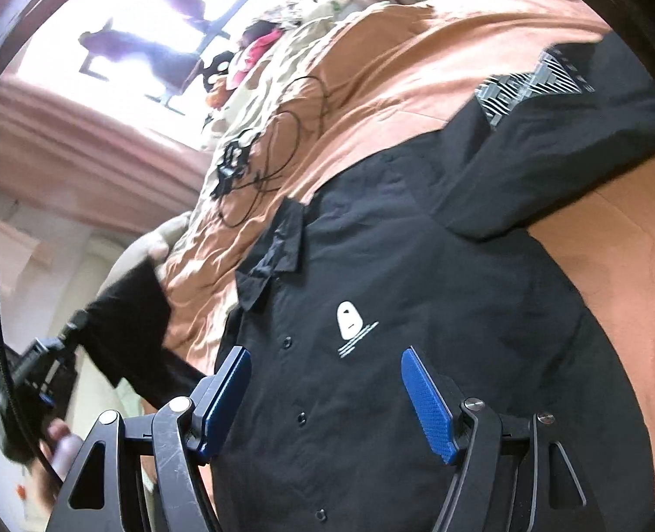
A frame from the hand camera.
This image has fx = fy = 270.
Given the orange bed cover at column 409, row 82 and the point at column 163, row 86, return the one farther from the camera. point at column 163, row 86
Measure the straight-line distance from the point at column 277, row 406 to the black shirt at column 409, row 286. Answer in millimetres. Number only. 198
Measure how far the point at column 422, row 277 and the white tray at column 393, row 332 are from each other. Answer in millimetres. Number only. not in view
Do you see a small white logo anywhere? yes
